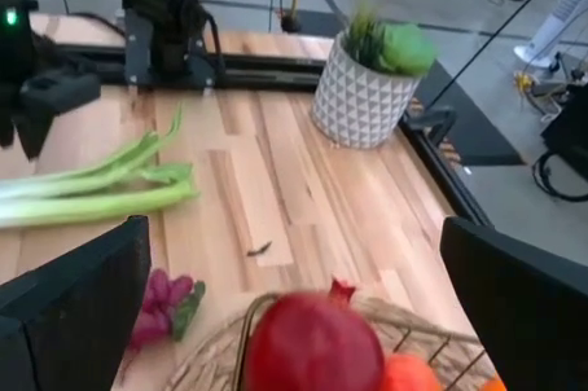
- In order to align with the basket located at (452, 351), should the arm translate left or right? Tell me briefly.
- Hmm, right.
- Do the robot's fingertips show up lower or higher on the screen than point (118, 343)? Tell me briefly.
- The robot's fingertips are higher in the camera image.
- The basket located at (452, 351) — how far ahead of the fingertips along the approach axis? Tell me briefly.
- 13.9 centimeters along the approach axis.
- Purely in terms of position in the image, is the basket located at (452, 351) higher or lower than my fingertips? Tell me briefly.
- The basket located at (452, 351) is lower in the image.
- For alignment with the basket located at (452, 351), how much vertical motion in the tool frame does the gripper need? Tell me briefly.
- Approximately 18.0 centimeters down.
